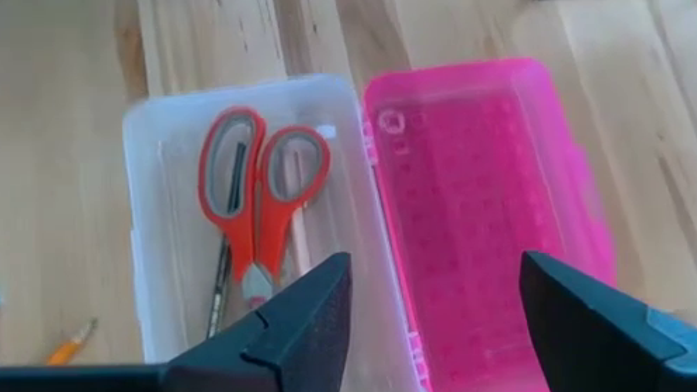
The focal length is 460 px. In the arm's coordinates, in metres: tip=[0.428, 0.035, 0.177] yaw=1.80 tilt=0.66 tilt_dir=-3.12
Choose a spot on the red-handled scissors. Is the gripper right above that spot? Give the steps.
Red-handled scissors: at (253, 225)
Where the gripper would land: (368, 305)
Offset right in the picture ≈ -0.070 m
Offset up in the picture ≈ 0.042 m
Picture right, in the arm's axes = (cos(yaw), sin(yaw)) = (cos(1.80), sin(1.80)) = (-0.227, 0.974)
Picture up, in the arm's axes = (-sin(yaw), cos(yaw)) = (-0.974, -0.227)
Move = offset right × picture right + offset up × picture up = -0.070 × (-0.227, 0.974) + 0.042 × (-0.974, -0.227) = (-0.025, -0.078) m
New position = tip + move = (0.428, 0.035) + (-0.025, -0.078) = (0.403, -0.043) m
Distance to move = √((-0.025)² + (-0.078)²) = 0.082 m
Lined up (within 0.02 m)? 0.082 ≥ 0.02, so no
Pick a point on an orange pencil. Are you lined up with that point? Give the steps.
Orange pencil: at (62, 354)
Where the gripper would land: (368, 305)
Offset right in the picture ≈ -0.168 m
Offset up in the picture ≈ -0.030 m
Picture right, in the arm's axes = (cos(yaw), sin(yaw)) = (cos(1.80), sin(1.80)) = (-0.227, 0.974)
Picture up, in the arm's axes = (-sin(yaw), cos(yaw)) = (-0.974, -0.227)
Move = offset right × picture right + offset up × picture up = -0.168 × (-0.227, 0.974) + (-0.030) × (-0.974, -0.227) = (0.067, -0.157) m
New position = tip + move = (0.428, 0.035) + (0.067, -0.157) = (0.495, -0.122) m
Distance to move = √(0.067² + (-0.157)²) = 0.171 m
Lined up (within 0.02 m)? 0.171 ≥ 0.02, so no
